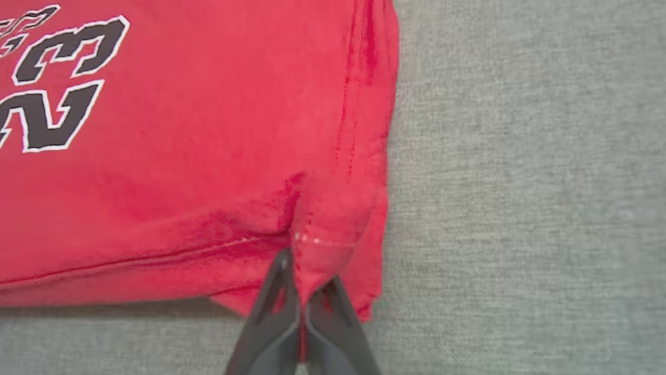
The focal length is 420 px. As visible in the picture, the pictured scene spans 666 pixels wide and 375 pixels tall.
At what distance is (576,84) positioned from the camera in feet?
0.500

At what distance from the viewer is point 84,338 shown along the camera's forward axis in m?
0.145

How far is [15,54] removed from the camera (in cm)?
24.2

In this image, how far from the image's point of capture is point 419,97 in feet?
0.532

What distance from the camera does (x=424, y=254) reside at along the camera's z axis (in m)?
0.135

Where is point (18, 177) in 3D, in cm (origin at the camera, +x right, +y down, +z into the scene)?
(-15.0, -0.5, 18.2)

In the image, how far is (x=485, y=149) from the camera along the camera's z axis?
14.7 cm

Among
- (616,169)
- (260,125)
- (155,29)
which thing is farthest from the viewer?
(155,29)

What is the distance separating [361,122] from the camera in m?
0.153

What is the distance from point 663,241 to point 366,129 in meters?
0.093

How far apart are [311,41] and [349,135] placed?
54 millimetres

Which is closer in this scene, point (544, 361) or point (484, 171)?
point (544, 361)

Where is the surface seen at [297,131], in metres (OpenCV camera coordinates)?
(-0.014, -0.021, 0.157)

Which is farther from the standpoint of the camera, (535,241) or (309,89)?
(309,89)

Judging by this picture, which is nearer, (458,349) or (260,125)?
(458,349)

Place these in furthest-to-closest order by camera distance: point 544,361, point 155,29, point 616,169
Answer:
point 155,29, point 616,169, point 544,361

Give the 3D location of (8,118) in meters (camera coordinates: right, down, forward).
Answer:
(-0.175, -0.038, 0.207)

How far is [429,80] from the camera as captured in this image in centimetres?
16.5

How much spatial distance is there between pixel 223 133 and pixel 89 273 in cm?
7.3

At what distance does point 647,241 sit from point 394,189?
7.3 centimetres

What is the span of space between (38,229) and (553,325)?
7.51 inches

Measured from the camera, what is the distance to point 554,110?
5.88 inches
